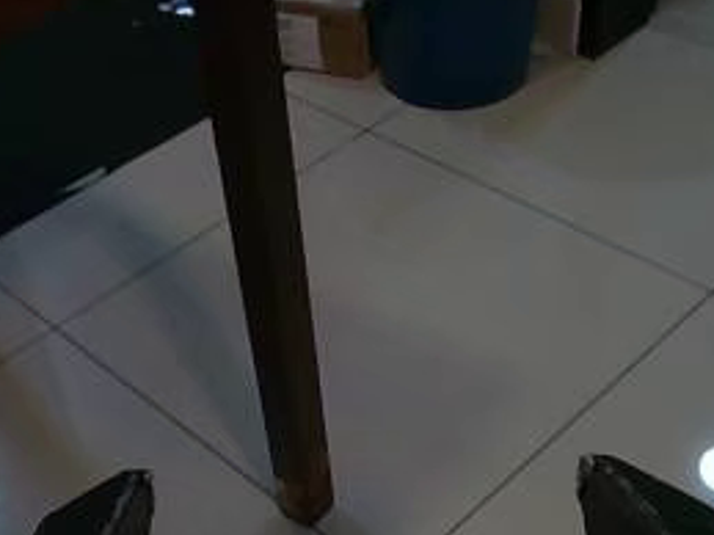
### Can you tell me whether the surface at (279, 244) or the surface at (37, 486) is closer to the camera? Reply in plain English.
That's the surface at (279, 244).

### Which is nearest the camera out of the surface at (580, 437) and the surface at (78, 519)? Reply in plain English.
Going with the surface at (78, 519).

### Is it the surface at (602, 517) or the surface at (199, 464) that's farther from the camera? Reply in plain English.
Probably the surface at (199, 464).

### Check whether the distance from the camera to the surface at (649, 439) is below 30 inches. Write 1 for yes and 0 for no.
0

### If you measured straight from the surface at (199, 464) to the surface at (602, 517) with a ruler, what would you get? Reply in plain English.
They're about 42.1 inches apart.

